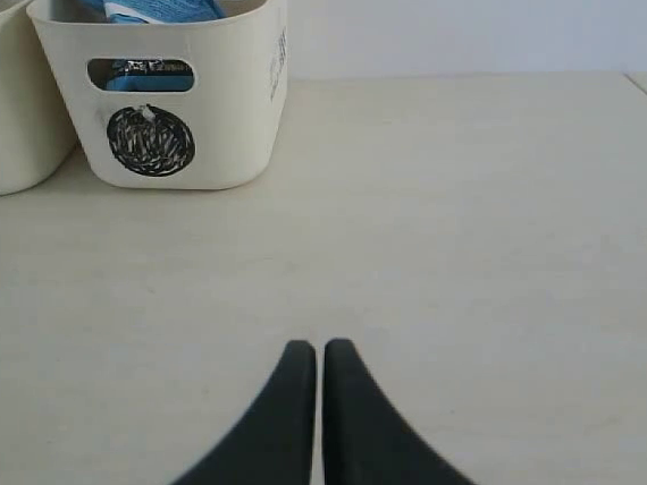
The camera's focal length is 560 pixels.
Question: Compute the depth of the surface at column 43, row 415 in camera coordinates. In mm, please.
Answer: 305 millimetres

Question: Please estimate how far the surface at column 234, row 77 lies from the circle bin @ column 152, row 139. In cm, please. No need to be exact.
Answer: 8 centimetres

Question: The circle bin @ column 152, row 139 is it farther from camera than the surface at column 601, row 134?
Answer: nope

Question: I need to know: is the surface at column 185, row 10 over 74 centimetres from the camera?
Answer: nope

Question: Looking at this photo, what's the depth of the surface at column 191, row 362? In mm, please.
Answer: 330 millimetres

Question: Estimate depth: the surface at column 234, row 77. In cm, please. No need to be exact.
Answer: 41 centimetres

